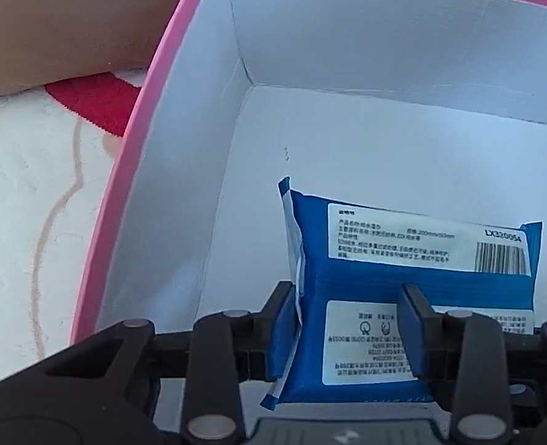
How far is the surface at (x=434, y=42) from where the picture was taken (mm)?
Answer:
Roughly 197 mm
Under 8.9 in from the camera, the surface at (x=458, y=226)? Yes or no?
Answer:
Yes
